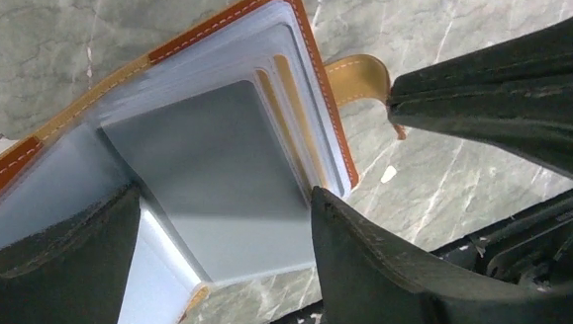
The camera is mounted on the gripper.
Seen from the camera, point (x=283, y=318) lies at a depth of 24.1 centimetres.
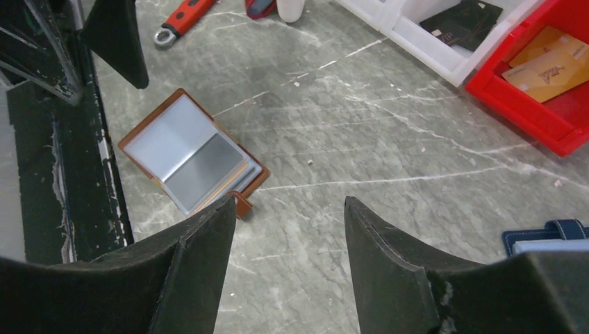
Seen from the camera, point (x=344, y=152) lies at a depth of 35.6 centimetres.
